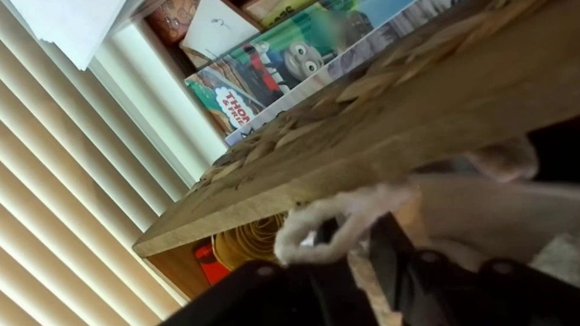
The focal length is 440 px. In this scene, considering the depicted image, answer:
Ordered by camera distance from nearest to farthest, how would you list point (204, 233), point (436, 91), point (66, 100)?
point (436, 91) < point (204, 233) < point (66, 100)

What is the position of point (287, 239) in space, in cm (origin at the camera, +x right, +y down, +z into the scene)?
(-0.1, 2.4, 13.6)

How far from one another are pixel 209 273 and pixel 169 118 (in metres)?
0.135

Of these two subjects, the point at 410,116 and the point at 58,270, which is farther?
the point at 58,270

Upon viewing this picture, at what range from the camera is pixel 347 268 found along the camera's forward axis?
0.406 feet

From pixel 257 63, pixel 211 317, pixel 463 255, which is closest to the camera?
pixel 211 317

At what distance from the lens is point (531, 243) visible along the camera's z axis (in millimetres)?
162

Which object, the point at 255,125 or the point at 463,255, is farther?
the point at 255,125

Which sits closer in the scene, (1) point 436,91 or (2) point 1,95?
(1) point 436,91

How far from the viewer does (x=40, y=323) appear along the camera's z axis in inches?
11.69

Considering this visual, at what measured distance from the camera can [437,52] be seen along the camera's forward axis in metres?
0.143

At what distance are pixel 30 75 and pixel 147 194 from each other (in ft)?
0.400

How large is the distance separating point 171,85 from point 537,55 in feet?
0.929

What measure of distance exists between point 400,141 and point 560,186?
6.5cm

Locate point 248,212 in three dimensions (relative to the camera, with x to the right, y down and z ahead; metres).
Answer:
(-0.016, 0.019, 0.167)

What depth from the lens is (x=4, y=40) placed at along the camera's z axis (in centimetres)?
30.2

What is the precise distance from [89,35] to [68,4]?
0.064 ft

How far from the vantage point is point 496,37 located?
126 millimetres

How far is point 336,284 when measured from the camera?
10.9cm

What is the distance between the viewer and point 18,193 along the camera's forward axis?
0.297 m

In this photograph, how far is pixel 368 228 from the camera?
5.14 inches

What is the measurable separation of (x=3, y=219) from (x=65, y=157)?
0.194 feet

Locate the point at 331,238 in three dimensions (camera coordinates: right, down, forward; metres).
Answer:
(0.014, 0.025, 0.141)
